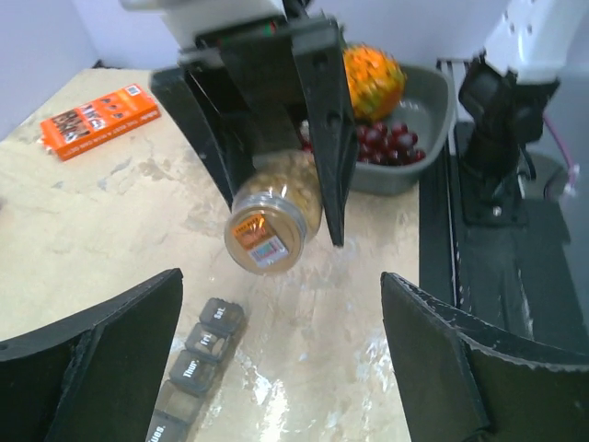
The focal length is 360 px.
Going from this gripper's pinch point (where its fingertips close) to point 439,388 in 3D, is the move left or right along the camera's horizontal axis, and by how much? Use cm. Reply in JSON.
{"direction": "right", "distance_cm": 4.3}

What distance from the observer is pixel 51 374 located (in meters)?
0.07

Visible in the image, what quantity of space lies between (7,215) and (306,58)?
0.54 metres

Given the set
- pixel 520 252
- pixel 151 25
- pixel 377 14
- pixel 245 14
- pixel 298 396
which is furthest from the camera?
pixel 151 25

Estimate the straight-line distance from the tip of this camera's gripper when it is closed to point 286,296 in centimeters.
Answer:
24.6

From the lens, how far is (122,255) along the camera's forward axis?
17.29 inches

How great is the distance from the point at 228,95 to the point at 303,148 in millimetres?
68

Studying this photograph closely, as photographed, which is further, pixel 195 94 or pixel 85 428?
pixel 195 94

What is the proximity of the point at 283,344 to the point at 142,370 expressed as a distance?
25.9 centimetres

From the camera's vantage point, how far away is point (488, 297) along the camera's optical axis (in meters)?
0.37

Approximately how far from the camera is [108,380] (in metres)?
0.09

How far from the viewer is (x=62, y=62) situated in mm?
720

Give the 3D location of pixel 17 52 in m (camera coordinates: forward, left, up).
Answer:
(0.632, 0.504, 0.304)

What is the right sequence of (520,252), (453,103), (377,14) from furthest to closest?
(377,14), (453,103), (520,252)

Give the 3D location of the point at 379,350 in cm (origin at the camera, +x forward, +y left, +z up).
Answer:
(34.5, -7.6, -12.2)

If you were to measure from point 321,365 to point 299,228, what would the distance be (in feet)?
0.71

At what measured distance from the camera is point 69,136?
1.865 ft

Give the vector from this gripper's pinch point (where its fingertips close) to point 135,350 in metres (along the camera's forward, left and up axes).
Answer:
(-0.044, 0.040, -0.013)

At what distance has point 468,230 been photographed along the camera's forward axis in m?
0.42

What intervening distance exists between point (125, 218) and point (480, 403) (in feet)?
1.61

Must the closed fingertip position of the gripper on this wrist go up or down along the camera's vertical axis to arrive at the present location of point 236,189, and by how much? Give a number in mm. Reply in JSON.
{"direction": "up", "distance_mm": 46}

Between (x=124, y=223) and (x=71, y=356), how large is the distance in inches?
17.31

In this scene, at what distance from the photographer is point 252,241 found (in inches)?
6.79

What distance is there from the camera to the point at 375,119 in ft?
1.76

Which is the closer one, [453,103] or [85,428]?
[85,428]

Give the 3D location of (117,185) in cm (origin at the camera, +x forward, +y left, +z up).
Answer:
(52.2, 26.8, 5.6)
